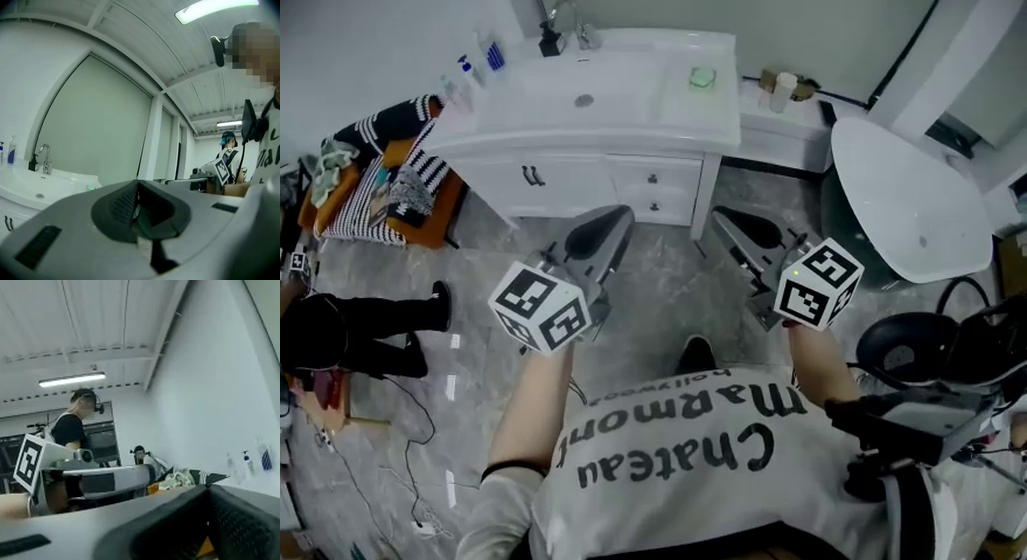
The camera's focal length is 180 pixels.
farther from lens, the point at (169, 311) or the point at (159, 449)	the point at (159, 449)
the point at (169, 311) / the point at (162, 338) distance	0.61 m
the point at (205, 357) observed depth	1.61 m
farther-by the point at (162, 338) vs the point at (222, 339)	1.35 m
